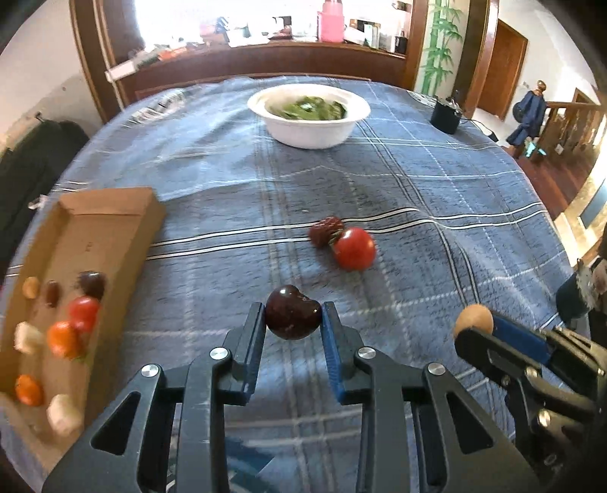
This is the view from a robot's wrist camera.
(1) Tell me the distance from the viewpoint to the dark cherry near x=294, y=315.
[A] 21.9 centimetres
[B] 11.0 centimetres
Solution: [B] 11.0 centimetres
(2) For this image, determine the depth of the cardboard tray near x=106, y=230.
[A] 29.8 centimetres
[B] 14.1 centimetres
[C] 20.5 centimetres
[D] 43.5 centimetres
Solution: [C] 20.5 centimetres
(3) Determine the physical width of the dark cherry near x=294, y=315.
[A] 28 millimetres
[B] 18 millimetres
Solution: [A] 28 millimetres
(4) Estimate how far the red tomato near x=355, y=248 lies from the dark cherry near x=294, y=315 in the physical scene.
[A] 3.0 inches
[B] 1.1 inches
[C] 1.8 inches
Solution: [A] 3.0 inches
